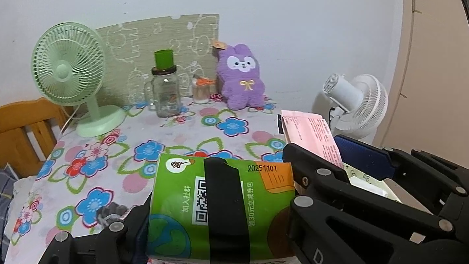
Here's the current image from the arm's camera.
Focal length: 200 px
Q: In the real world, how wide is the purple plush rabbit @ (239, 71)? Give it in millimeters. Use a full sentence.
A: In reality, the purple plush rabbit @ (239, 71) is 121 millimeters wide.
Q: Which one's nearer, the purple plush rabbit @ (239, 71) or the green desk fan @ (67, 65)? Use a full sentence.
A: Out of the purple plush rabbit @ (239, 71) and the green desk fan @ (67, 65), closest to the camera is the green desk fan.
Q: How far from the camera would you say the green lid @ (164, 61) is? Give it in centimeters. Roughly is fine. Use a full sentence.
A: From where the picture was taken, the green lid @ (164, 61) is about 50 centimeters away.
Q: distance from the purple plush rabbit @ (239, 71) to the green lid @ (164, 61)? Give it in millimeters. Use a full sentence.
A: The purple plush rabbit @ (239, 71) and the green lid @ (164, 61) are 223 millimeters apart.
